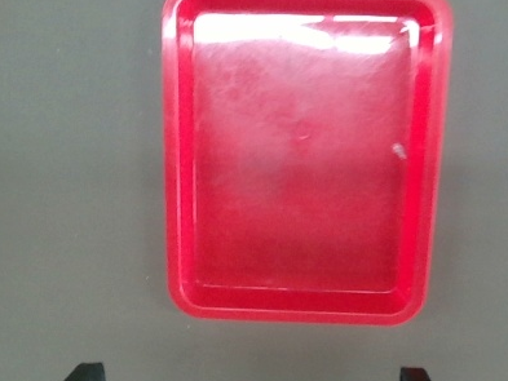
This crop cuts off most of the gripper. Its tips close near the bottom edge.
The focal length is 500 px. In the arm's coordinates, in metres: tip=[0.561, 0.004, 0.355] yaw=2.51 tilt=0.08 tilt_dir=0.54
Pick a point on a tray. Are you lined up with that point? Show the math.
Tray: pixel (308, 155)
Spot straight below the gripper: (287, 187)
Gap right in the picture ≈ 0.022 m
Gap up in the picture ≈ 0.033 m
Picture right, in the arm's axes = (cos(yaw), sin(yaw)) = (cos(2.51), sin(2.51)) = (-0.807, 0.590)
Picture up, in the arm's axes = (-sin(yaw), cos(yaw)) = (-0.590, -0.807)
Move = gap right · picture right + gap up · picture up = 0.022 · (-0.807, 0.590) + 0.033 · (-0.590, -0.807) = (-0.037, -0.014) m
Target = tip + move = (0.561, 0.004) + (-0.037, -0.014) = (0.524, -0.010) m
Distance to move = √((-0.037)² + (-0.014)²) = 0.040 m
Lined up (within 0.02 m)? 0.040 ≥ 0.02, so no
